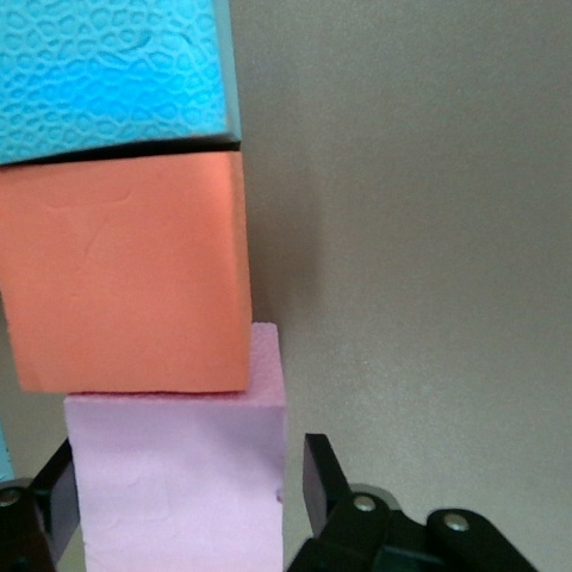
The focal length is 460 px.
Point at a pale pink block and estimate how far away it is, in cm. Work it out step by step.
Position in the image: (172, 501)
Edges: (72, 447), (285, 447)
Apparent size = 285 - 72 = 213 px
Physical size ≈ 5.9 cm
Distance = focal length * physical size / apparent size = 460 * 5.9 / 213 = 12.7 cm
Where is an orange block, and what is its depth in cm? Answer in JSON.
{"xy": [125, 281], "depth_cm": 11.2}
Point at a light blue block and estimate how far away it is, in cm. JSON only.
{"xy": [89, 78], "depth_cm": 9.8}
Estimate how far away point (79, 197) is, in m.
0.11
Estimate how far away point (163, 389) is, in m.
0.12
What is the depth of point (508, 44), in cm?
14.3
